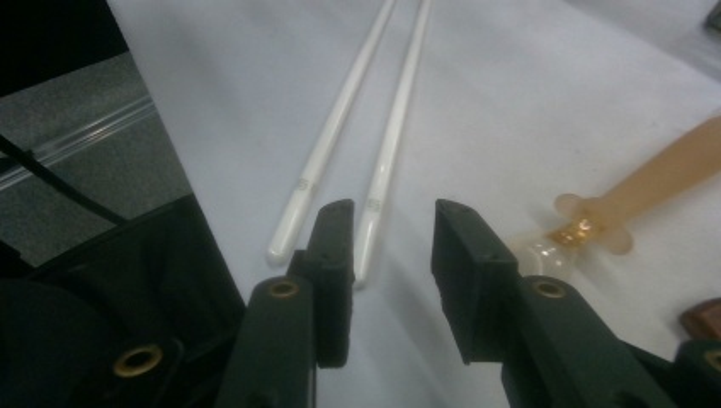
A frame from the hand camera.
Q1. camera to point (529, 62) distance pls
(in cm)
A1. 18.0 centimetres

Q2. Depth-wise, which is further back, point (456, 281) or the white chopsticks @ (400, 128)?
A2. the white chopsticks @ (400, 128)

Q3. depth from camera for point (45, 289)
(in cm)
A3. 20.1 centimetres

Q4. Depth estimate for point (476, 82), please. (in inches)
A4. 7.0 inches

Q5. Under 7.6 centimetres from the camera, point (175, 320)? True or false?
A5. false

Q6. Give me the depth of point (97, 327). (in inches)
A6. 7.0 inches

